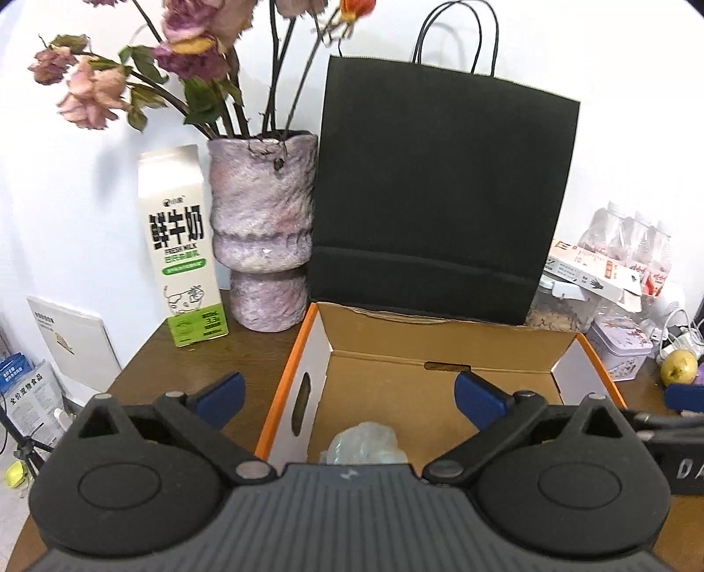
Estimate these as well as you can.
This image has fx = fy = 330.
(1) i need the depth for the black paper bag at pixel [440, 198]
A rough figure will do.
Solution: 30 cm
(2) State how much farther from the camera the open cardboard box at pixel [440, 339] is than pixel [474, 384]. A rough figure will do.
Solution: 24 cm
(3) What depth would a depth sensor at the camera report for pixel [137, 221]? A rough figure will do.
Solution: 48 cm
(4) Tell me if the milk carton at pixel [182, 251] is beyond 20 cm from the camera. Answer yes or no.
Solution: Yes
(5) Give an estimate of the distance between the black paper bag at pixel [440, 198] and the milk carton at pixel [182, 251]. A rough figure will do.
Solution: 27 cm
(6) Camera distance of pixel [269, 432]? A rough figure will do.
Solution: 21 cm
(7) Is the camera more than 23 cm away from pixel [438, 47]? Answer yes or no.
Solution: Yes
